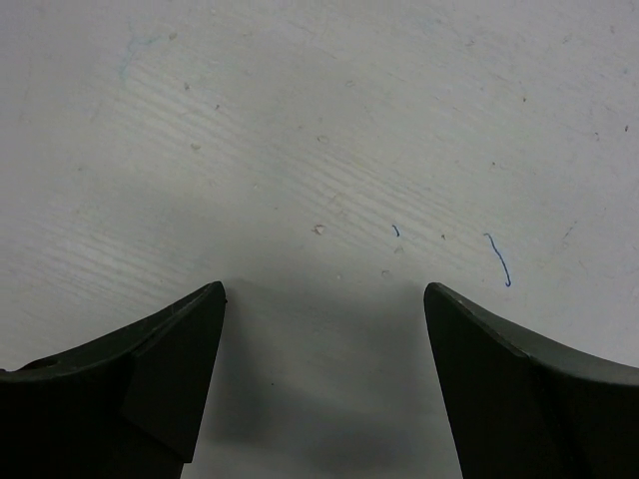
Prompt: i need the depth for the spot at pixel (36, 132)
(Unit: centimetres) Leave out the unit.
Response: 14.9

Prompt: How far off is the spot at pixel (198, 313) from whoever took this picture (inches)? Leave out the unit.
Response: 4.7

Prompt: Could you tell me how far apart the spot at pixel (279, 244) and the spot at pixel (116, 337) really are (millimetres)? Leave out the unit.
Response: 74

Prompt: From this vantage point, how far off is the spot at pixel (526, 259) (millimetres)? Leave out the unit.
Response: 162

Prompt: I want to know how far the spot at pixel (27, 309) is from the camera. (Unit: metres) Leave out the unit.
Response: 0.149

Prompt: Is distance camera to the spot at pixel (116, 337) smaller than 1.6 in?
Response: no

